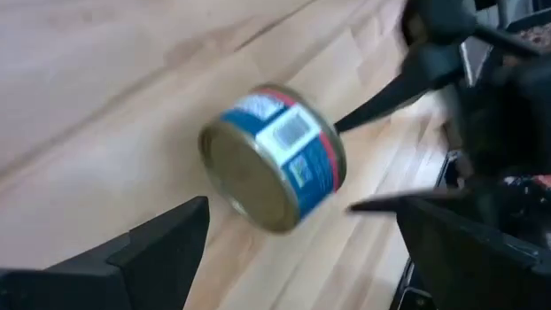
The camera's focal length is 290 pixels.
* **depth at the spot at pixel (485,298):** 2.6 inches.
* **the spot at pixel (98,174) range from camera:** 6.0 inches.
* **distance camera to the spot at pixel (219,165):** 6.7 inches.
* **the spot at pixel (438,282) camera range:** 3.2 inches.
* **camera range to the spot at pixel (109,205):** 6.1 inches.
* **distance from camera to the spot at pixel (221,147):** 6.2 inches.
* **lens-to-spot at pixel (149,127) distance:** 6.8 inches.
